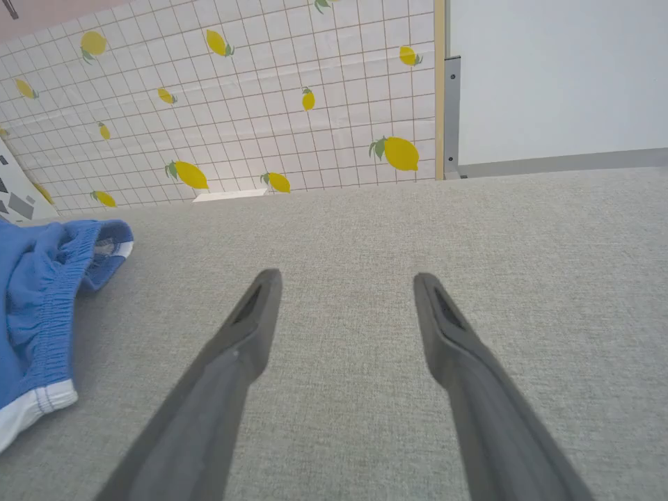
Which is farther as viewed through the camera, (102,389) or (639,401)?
(102,389)

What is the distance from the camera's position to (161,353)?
213 millimetres

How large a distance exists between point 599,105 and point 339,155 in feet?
2.188

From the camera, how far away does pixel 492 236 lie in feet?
0.832

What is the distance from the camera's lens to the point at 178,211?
403mm

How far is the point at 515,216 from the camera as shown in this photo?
273mm

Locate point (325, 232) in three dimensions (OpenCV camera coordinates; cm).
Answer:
(-0.6, -1.5, 29.6)

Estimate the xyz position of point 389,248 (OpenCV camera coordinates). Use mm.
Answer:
(43, -2, 262)

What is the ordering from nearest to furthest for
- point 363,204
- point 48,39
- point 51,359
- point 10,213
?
point 51,359, point 363,204, point 48,39, point 10,213

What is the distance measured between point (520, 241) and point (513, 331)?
86mm

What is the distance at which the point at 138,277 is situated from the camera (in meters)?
0.287

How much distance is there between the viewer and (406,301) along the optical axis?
212 mm

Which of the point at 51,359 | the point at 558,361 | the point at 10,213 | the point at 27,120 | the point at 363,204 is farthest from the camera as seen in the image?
the point at 10,213

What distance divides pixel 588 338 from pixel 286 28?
0.775 m

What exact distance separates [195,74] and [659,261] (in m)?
0.892

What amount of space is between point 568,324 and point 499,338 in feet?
0.122

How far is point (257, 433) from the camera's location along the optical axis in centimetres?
16.3

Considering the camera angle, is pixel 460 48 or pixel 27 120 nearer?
pixel 460 48

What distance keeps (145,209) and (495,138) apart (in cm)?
88.5

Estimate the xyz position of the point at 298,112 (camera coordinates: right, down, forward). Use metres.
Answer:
(-0.081, -0.326, 0.809)

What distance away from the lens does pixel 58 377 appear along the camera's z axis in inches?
7.22

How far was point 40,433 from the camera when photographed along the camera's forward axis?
18.3cm

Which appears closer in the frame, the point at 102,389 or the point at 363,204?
the point at 102,389
